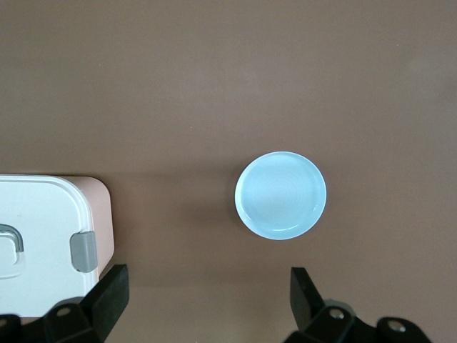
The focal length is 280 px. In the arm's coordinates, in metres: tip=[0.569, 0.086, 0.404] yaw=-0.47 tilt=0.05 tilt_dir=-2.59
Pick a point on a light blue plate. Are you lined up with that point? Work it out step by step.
Light blue plate: at (281, 194)
Spot straight below the gripper: (227, 170)
Error right in the image ≈ 0.111 m
Error up in the image ≈ -0.051 m
Image right, in the arm's axes = (cos(yaw), sin(yaw)) = (cos(-0.47), sin(-0.47)) = (0.892, -0.453)
Image up, in the arm's axes = (-sin(yaw), cos(yaw)) = (0.453, 0.892)
Move = error right × image right + error up × image up = 0.111 × (0.892, -0.453) + (-0.051) × (0.453, 0.892) = (0.076, -0.096) m
Goal = tip + move = (0.569, 0.086) + (0.076, -0.096) = (0.645, -0.010) m
Length of the move = √(0.076² + (-0.096)²) = 0.122 m
Lined up (within 0.02 m)? 0.122 ≥ 0.02, so no
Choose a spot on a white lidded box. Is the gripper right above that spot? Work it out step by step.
White lidded box: at (43, 236)
Spot straight below the gripper: (227, 170)
Error right in the image ≈ -0.288 m
Error up in the image ≈ -0.077 m
Image right, in the arm's axes = (cos(yaw), sin(yaw)) = (cos(-0.47), sin(-0.47)) = (0.892, -0.453)
Image up, in the arm's axes = (-sin(yaw), cos(yaw)) = (0.453, 0.892)
Move = error right × image right + error up × image up = -0.288 × (0.892, -0.453) + (-0.077) × (0.453, 0.892) = (-0.292, 0.062) m
Goal = tip + move = (0.569, 0.086) + (-0.292, 0.062) = (0.277, 0.148) m
Length of the move = √((-0.292)² + 0.062²) = 0.299 m
Lined up (within 0.02 m)? 0.299 ≥ 0.02, so no
